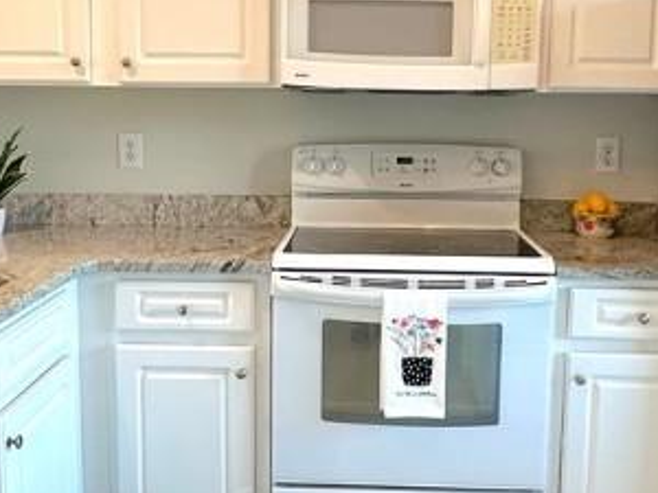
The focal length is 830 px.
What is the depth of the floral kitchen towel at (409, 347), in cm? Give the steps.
Opposite edges: (413, 289), (413, 420)
Actual size ≈ 34.6 cm
Apparent size = 420 − 289 = 131 px
Distance from the camera = focal length × actual size / apparent size = 830 × 34.6 / 131 = 219.2 cm
